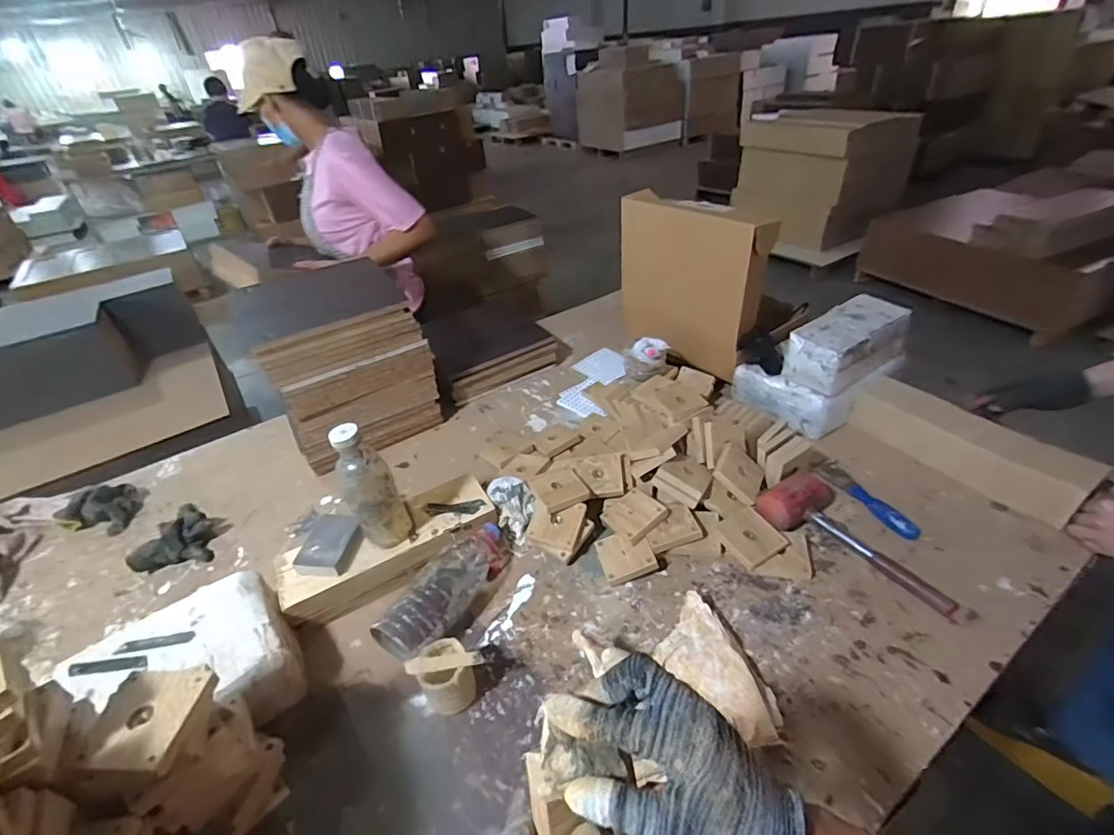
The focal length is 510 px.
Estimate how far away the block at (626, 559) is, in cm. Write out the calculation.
Opposite edges: (601, 567), (651, 548)
Physical size ≈ 8.6 cm
Size in the image = √((651 − 601)² + (567 − 548)²) = 53 px
Depth = focal length × physical size ÷ size in the image = 510 × 8.6 ÷ 53 = 82.8 cm
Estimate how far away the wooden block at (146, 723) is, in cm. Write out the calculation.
Opposite edges: (202, 665), (119, 779)
Physical size ≈ 12.4 cm
Size in the image = √((202 − 119)² + (779 − 665)²) = 141 px
Depth = focal length × physical size ÷ size in the image = 510 × 12.4 ÷ 141 = 44.9 cm
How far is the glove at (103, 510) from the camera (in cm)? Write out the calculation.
Opposite edges: (53, 517), (145, 494)
Physical size ≈ 18.0 cm
Size in the image = √((145 − 53)² + (517 − 494)²) = 95 px
Depth = focal length × physical size ÷ size in the image = 510 × 18.0 ÷ 95 = 96.6 cm
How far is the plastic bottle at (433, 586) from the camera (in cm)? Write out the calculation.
Opposite edges: (500, 529), (389, 653)
Physical size ≈ 24.9 cm
Size in the image = √((500 − 389)² + (653 − 529)²) = 166 px
Depth = focal length × physical size ÷ size in the image = 510 × 24.9 ÷ 166 = 76.5 cm
